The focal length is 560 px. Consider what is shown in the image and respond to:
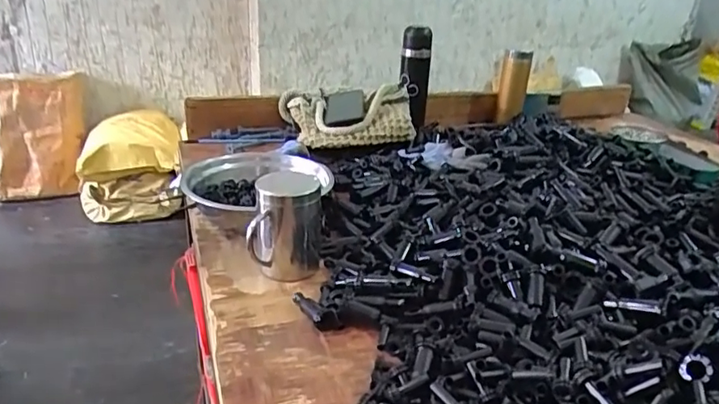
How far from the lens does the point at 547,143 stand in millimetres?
954

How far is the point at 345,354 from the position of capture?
58.5cm

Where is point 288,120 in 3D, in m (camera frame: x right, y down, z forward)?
(-0.148, -0.170, 1.183)

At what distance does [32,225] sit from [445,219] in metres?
2.00

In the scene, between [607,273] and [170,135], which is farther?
[170,135]

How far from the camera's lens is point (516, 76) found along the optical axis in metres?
1.27

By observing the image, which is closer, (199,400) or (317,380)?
(317,380)

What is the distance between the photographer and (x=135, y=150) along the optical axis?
224.7 cm

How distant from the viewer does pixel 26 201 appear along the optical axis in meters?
2.30

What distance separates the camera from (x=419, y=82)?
1226mm

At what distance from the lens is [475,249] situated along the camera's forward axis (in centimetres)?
65.7

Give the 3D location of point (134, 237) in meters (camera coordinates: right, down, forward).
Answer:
(-0.884, 0.141, 2.214)

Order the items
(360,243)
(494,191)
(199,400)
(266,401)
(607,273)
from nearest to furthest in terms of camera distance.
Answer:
(266,401), (607,273), (360,243), (494,191), (199,400)

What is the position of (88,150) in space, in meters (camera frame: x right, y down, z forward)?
(-1.102, -0.209, 2.292)

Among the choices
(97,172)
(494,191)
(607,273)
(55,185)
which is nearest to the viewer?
(607,273)

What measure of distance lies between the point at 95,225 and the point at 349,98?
5.135ft

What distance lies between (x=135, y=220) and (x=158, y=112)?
0.56 metres

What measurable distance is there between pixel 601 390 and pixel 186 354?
1.39m

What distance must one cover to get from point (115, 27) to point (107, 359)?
145.9 centimetres

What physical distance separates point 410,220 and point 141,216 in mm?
1750

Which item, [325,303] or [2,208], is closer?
[325,303]

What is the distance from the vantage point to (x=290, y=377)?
0.55m

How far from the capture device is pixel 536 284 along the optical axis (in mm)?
582
